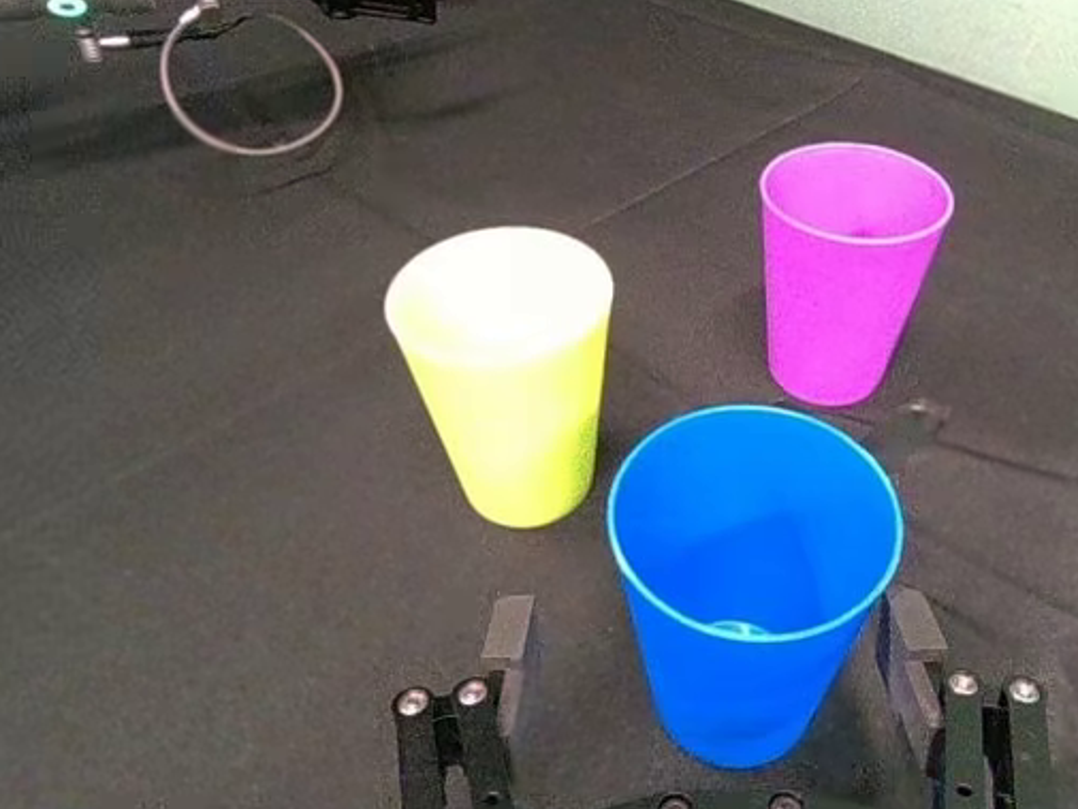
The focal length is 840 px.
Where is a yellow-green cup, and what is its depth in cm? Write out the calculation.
Location: (498, 316)
Edges: (476, 512), (506, 227)
Apparent span = sqrt((506 - 476)**2 + (512 - 227)**2) = 287 px
Real span ~ 9.4 cm
Distance = focal length * real span / apparent span = 840 * 9.4 / 287 = 27.5 cm
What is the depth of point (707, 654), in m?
0.169
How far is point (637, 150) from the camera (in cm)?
46.6
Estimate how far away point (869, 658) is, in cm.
24.4
